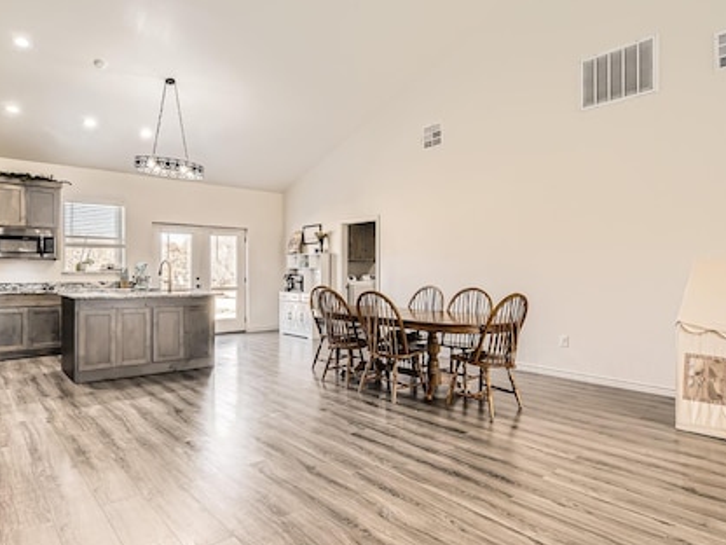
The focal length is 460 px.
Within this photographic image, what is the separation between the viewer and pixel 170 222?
784 centimetres

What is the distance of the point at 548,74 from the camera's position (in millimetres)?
5423

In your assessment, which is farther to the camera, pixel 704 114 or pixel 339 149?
pixel 339 149

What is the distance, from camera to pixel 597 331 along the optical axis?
5.14 metres

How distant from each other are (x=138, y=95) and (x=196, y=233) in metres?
3.06

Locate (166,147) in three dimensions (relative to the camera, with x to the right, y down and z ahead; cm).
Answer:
(-310, -196, 689)

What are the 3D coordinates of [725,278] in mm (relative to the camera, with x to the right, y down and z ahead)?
(2894, 39, 4037)

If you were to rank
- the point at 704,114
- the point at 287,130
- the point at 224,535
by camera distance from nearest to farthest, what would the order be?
the point at 224,535, the point at 704,114, the point at 287,130

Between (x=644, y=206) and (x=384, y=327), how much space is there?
2.85m

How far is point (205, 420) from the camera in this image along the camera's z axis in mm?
3609

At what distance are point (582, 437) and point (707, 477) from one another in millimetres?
732

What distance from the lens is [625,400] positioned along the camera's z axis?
14.9 ft

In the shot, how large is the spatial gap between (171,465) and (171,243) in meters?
5.93

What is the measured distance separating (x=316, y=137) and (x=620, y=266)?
4805 millimetres

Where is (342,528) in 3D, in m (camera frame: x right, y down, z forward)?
(-0.11, 1.19, 2.18)

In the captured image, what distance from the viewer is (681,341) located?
12.9 feet

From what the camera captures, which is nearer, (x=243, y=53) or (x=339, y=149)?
(x=243, y=53)

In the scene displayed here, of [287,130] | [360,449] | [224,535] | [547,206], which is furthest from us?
[287,130]

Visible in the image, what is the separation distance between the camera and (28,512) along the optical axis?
217 centimetres

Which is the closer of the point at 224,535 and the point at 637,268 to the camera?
the point at 224,535

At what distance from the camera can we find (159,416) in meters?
3.66

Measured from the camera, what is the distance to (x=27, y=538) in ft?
6.43

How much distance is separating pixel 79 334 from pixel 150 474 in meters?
2.61
